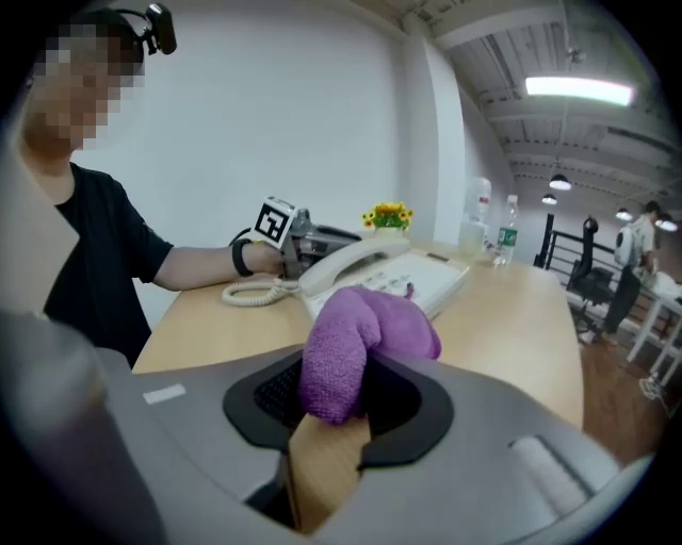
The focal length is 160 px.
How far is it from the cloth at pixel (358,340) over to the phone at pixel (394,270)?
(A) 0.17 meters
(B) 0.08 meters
(A)
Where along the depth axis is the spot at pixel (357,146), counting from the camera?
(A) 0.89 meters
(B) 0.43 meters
(A)
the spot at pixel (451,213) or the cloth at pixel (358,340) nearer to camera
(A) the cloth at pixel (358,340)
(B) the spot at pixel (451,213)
(A)
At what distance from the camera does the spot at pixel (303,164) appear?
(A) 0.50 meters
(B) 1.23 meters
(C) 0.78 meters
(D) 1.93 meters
(C)
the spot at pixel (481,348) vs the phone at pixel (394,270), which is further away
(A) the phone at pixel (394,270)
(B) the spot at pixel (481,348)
(A)
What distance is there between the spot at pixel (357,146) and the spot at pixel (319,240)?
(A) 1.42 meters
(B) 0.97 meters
(B)
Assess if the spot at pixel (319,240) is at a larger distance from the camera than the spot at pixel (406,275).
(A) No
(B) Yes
(B)
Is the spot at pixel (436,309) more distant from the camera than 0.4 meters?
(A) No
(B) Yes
(A)
